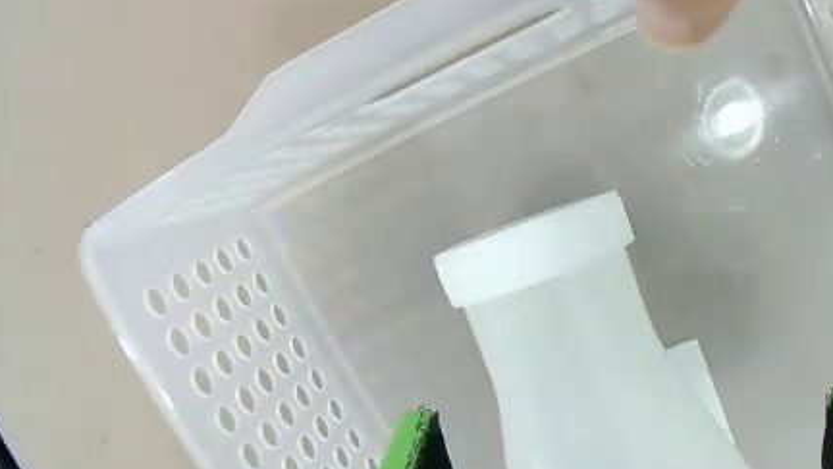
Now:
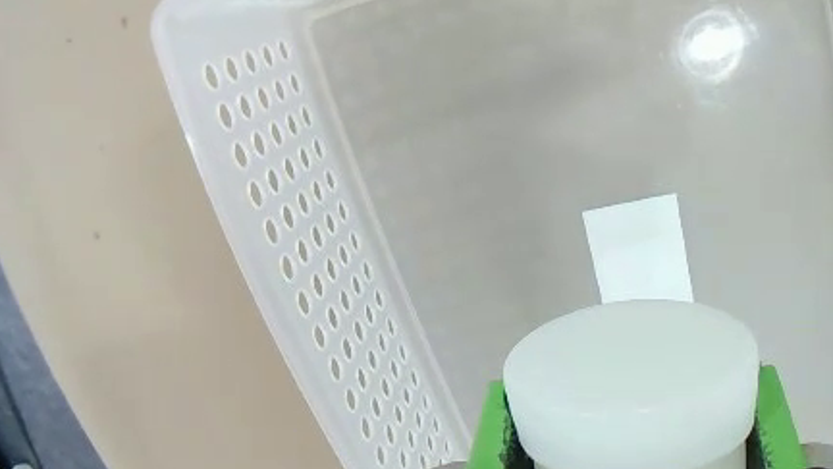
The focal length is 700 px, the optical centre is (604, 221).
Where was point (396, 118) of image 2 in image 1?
[377, 303]
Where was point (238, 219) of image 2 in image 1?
[209, 452]
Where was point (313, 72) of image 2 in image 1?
[281, 265]
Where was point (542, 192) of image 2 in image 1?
hidden
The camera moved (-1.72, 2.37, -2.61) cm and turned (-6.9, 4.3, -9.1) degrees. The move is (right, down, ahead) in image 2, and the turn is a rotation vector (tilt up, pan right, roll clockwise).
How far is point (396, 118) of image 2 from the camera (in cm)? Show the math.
In image 1: (377, 303)
Lens distortion: too large to triangulate
Estimated depth ≈ 23.8 cm
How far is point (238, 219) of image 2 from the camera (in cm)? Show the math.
In image 1: (209, 452)
Lens distortion: too large to triangulate
Estimated depth ≈ 17.4 cm
